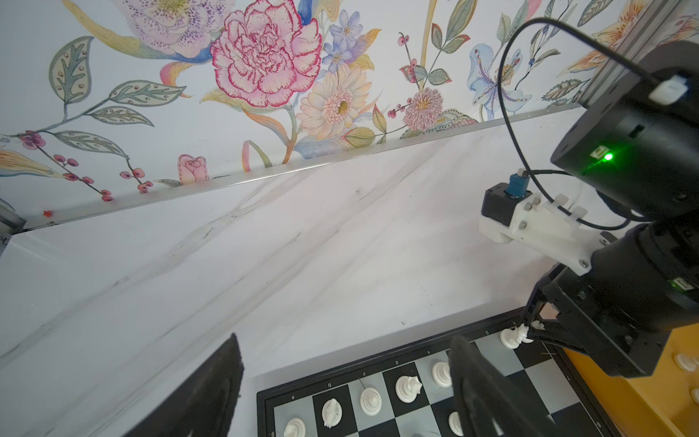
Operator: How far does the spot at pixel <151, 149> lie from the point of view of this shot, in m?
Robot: 0.385 metres
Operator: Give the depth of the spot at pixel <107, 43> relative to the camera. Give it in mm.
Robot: 287 millimetres
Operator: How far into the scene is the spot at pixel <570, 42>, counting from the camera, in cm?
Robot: 50.9 centimetres
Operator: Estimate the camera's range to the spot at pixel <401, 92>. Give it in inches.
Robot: 18.3 inches
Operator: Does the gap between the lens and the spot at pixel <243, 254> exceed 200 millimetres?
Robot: yes
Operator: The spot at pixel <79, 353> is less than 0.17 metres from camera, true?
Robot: no
